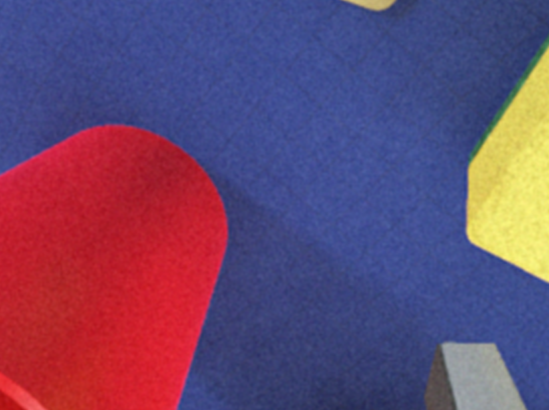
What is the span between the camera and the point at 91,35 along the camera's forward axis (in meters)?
0.188

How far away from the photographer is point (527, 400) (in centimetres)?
20.9

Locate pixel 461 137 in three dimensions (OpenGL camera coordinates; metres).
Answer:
(0.044, 0.016, -0.178)

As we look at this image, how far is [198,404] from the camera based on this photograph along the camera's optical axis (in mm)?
239

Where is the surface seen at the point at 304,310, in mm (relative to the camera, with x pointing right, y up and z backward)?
(9, -30, -212)

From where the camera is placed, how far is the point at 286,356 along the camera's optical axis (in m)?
0.222

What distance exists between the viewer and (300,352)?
22.0 cm

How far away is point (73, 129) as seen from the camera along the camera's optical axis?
202 mm

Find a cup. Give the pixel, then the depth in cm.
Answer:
[45,322], 11.8 cm

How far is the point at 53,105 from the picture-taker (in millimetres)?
200

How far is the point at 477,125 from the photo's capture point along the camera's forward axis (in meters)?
0.176
